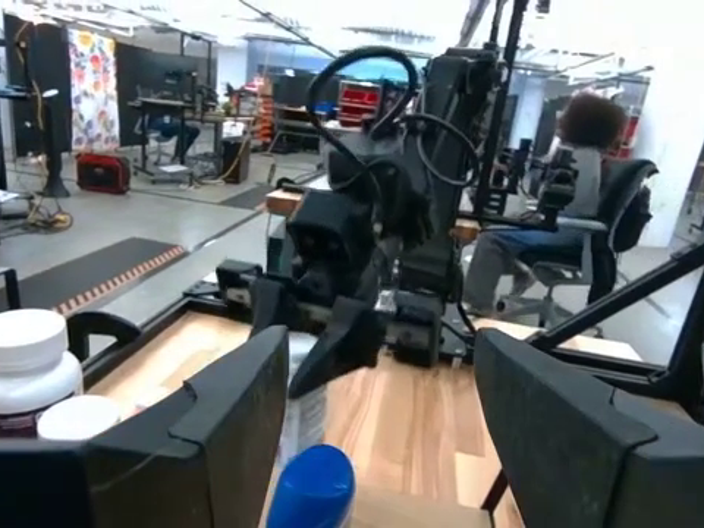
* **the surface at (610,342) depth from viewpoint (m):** 0.78
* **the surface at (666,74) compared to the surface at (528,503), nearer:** surface at (528,503)
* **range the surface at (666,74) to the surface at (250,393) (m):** 5.30
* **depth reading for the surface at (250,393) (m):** 0.07
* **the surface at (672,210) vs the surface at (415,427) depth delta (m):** 3.87
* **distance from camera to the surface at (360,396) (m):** 0.57
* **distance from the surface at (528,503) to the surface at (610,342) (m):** 0.80
